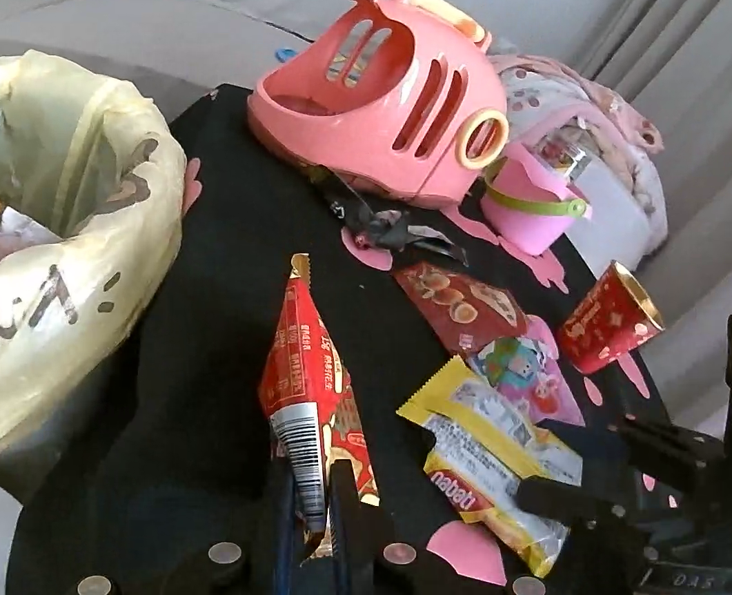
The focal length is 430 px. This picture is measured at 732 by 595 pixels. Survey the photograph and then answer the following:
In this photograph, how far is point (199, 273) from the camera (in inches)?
7.59

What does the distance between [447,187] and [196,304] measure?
243 millimetres

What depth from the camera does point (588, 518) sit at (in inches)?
5.82

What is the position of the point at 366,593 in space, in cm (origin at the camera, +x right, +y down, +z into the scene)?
(0.2, 5.4, 6.4)

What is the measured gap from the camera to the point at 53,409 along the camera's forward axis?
0.490ft

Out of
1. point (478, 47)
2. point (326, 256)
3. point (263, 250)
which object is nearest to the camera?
point (263, 250)

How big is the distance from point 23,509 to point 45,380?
0.077 m

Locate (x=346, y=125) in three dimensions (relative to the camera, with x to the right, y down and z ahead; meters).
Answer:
(-0.010, -0.118, 0.275)

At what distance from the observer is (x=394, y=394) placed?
201mm

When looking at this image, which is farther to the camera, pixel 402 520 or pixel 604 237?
pixel 604 237

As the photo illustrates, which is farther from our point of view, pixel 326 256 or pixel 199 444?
pixel 326 256

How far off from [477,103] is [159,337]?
27.5 centimetres

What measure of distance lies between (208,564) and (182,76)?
64.1cm

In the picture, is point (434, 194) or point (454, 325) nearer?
point (454, 325)

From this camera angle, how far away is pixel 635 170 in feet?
2.567

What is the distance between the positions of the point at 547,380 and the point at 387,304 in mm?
103

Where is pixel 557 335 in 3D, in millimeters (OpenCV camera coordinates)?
(171, 29, 349)

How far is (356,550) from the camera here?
7.6 cm

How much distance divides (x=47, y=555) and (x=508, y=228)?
457 millimetres

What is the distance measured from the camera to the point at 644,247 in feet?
2.497

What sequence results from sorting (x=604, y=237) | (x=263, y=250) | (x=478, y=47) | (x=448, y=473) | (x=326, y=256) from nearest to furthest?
(x=448, y=473)
(x=263, y=250)
(x=326, y=256)
(x=478, y=47)
(x=604, y=237)

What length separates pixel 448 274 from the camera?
27.0cm

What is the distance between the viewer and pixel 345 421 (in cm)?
12.2
